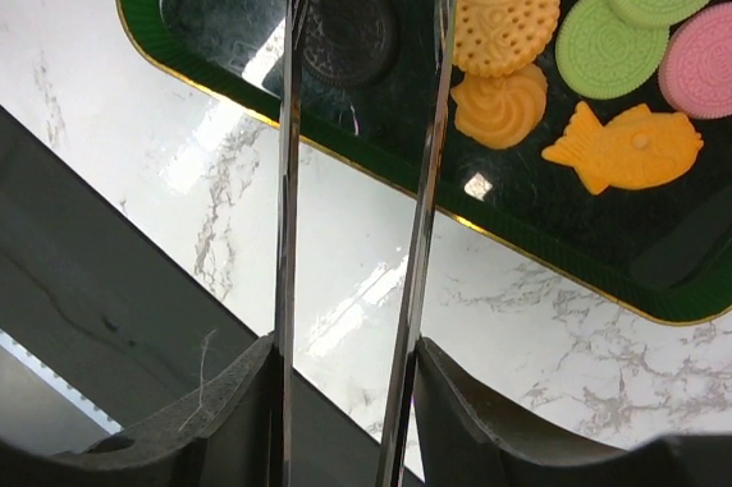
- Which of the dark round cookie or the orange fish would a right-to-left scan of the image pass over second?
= the dark round cookie
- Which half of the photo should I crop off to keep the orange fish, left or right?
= left
